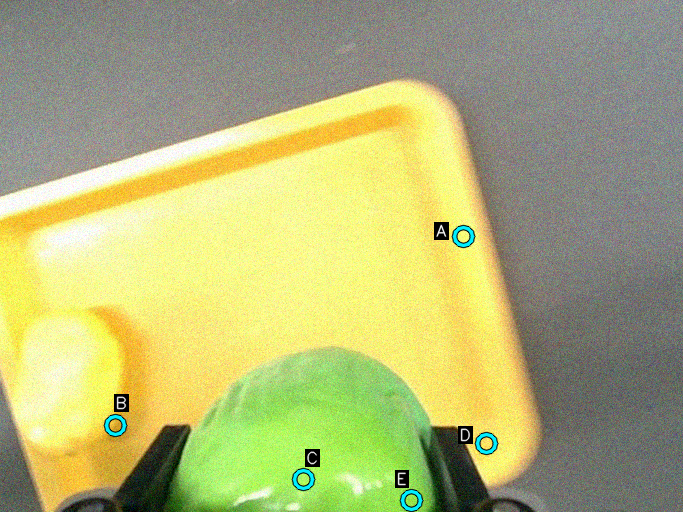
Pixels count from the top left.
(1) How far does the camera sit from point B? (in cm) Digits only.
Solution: 41.1
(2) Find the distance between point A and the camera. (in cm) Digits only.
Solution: 37.0
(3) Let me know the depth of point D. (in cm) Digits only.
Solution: 38.6
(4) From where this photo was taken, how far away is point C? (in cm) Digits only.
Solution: 11.2
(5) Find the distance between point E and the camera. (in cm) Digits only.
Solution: 11.7
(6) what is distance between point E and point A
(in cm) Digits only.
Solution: 26.7
